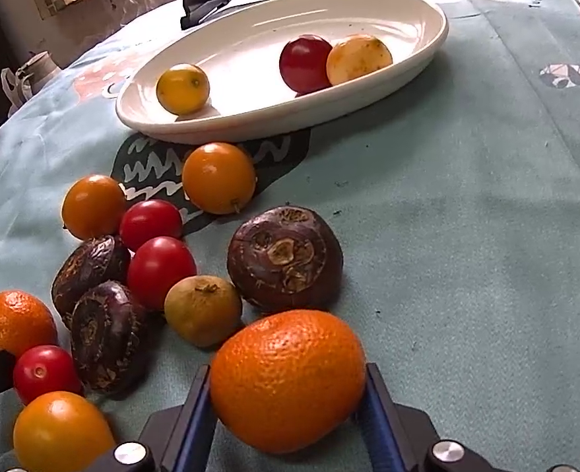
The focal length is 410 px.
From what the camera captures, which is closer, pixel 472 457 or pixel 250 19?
pixel 472 457

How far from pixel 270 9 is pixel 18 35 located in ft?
5.044

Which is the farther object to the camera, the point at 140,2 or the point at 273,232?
the point at 140,2

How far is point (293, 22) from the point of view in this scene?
0.367 metres

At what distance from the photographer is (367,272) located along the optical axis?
0.499 ft

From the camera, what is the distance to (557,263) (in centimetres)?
12.5

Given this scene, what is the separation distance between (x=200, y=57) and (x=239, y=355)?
338 millimetres

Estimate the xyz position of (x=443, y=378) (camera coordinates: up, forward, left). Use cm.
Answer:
(-4.3, 11.3, -4.7)

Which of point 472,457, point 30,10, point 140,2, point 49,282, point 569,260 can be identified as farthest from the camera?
point 30,10

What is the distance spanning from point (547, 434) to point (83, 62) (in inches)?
28.05

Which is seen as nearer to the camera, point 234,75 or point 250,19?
point 234,75

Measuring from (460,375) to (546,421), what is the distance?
0.031 metres

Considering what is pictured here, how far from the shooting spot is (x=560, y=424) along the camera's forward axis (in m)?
0.087

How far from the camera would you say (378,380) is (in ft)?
0.331

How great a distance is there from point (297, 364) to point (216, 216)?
4.86 inches

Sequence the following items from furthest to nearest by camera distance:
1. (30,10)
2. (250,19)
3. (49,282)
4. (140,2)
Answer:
(30,10)
(140,2)
(250,19)
(49,282)

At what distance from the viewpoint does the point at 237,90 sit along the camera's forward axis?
29.1 cm

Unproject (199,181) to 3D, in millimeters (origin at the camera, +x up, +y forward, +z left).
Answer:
(26, 189, 43)

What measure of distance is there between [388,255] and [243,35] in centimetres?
31.3

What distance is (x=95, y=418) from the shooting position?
11.6 centimetres

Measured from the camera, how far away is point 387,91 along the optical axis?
8.40 inches

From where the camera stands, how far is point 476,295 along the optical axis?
129 millimetres

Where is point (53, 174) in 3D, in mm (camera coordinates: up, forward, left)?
(56, 300, 200)
